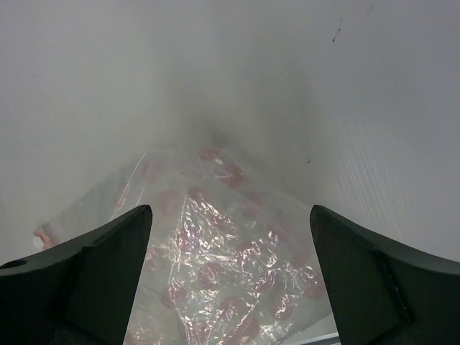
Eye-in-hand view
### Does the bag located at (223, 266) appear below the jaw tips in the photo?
yes

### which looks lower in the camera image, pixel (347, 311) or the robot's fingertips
pixel (347, 311)

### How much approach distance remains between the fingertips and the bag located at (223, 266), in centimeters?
4.4 cm

